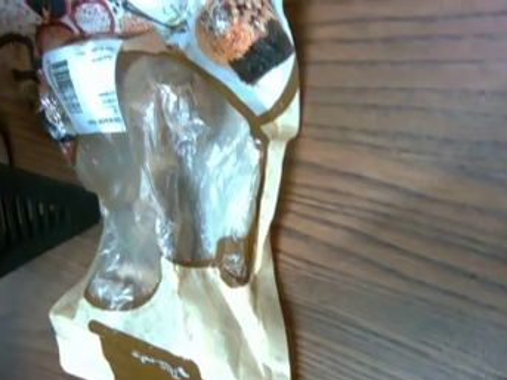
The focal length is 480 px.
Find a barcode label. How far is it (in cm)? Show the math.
Pixel: (79, 65)
Edges: (82, 43), (85, 134)
Apparent size = √((85 - 82)² + (134 - 43)²) = 91 px
True size ≈ 4.0 cm
Depth = focal length · true size / apparent size = 480 · 4.0 / 91 = 21.1 cm
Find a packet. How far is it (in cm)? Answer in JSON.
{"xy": [154, 77], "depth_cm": 20.1}
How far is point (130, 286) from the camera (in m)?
0.252
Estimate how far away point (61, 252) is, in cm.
31.7
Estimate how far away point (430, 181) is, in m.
0.173
